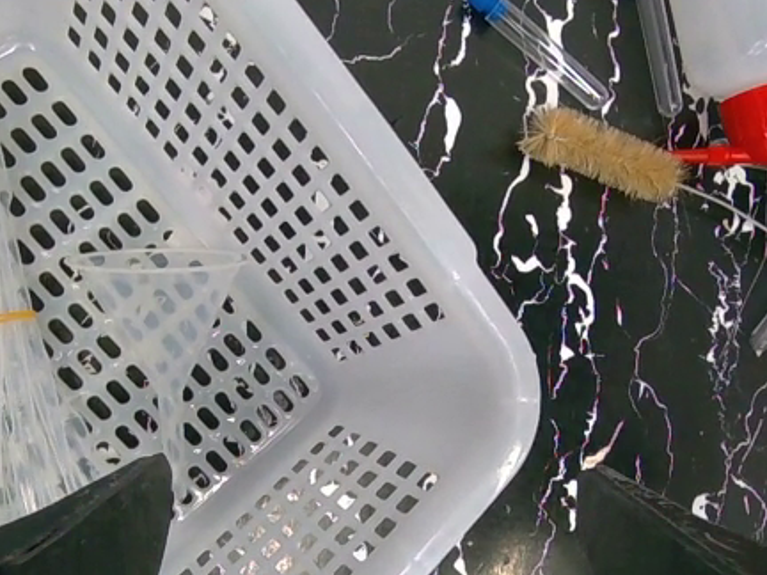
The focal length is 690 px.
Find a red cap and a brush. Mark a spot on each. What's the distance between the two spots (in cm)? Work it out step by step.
Red cap: pixel (760, 116), depth ≈ 35.3 cm
Brush: pixel (563, 137), depth ≈ 33.4 cm
Difference in the image plane ≈ 10.8 cm
Depth difference = 35.3 - 33.4 = 1.9 cm
Distance = √(difference in the image plane² + depth difference²) = √(10.8² + 1.9²) = 11.0 cm
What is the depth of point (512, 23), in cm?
34.4
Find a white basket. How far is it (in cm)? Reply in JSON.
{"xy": [176, 96], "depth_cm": 24.4}
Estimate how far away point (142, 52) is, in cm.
23.6
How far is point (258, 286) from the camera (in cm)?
28.9
